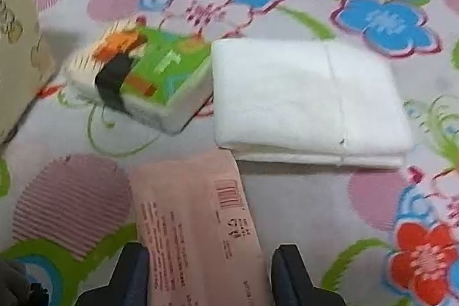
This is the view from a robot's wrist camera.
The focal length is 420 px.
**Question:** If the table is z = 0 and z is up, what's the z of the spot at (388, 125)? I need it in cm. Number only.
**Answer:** 2

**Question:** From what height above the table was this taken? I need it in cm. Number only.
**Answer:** 15

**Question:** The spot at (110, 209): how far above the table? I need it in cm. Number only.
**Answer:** 0

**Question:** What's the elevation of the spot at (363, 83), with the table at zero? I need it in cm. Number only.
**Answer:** 3

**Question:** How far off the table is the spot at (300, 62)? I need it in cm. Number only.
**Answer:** 3

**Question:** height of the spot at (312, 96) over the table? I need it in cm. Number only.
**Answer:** 3

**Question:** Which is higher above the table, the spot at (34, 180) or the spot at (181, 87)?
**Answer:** spot at (181, 87)

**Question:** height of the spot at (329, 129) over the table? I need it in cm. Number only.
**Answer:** 2

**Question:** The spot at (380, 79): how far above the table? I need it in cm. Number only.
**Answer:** 3

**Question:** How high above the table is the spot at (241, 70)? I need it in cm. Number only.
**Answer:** 3

